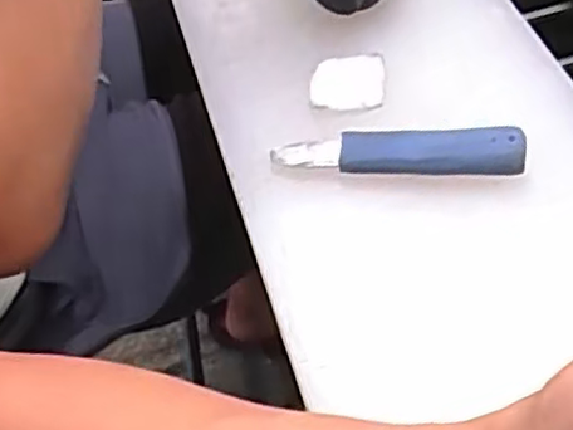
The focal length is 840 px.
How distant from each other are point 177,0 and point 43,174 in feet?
0.931

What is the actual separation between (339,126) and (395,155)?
0.055 m

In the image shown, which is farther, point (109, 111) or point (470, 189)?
point (109, 111)

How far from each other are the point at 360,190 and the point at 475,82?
0.116 meters

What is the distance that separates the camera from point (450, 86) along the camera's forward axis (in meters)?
0.559

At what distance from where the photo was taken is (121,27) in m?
0.962

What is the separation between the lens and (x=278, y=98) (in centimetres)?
57.5

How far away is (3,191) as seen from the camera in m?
0.423

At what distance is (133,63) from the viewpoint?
3.264 ft

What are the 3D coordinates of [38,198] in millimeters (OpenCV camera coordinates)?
(-123, -9, 429)

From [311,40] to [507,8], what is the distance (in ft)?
0.525

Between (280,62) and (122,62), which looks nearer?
(280,62)

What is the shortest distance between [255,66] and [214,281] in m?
0.223

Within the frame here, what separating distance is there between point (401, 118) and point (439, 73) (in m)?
0.043

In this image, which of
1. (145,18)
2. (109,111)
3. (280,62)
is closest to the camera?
(280,62)

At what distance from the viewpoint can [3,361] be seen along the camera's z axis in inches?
14.39

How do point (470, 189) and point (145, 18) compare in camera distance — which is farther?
point (145, 18)

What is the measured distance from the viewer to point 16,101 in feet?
1.299

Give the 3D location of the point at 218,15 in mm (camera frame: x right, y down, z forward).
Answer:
(-52, -153, 646)

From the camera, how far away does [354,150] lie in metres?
0.521

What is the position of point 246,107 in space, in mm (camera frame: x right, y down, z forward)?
(-27, -74, 579)

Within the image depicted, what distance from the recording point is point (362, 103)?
56.2cm

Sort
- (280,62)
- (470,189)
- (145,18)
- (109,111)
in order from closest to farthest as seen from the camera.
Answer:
(470,189), (280,62), (109,111), (145,18)
